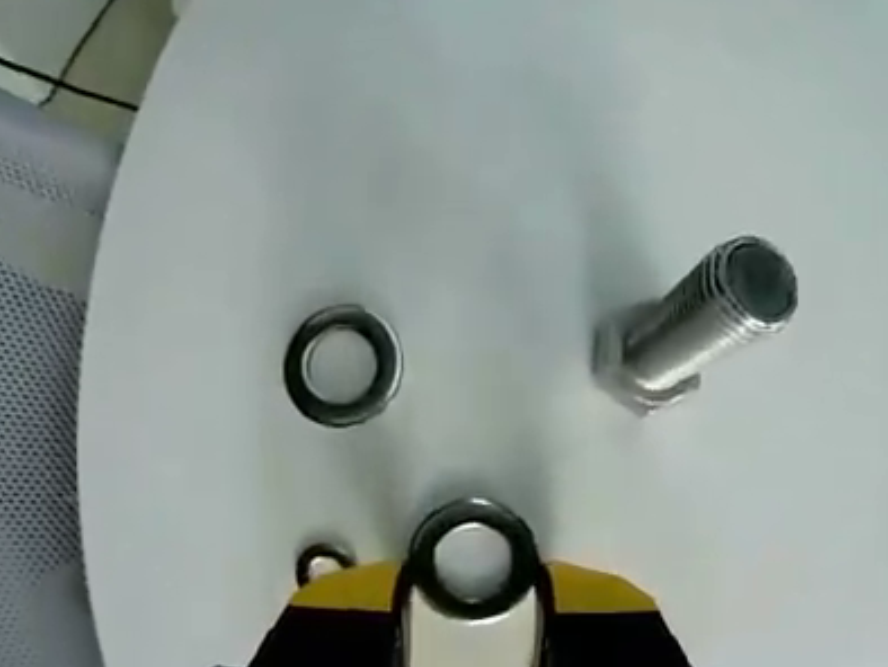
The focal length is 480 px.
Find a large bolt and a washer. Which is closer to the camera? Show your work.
Large bolt: pixel (654, 348), depth ~ 10.6 cm
Washer: pixel (343, 316), depth ~ 14.3 cm
Compare the depths: 10.6 < 14.3
Answer: large bolt
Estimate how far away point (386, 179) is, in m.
0.15
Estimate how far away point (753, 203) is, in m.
0.15
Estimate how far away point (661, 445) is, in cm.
13.1
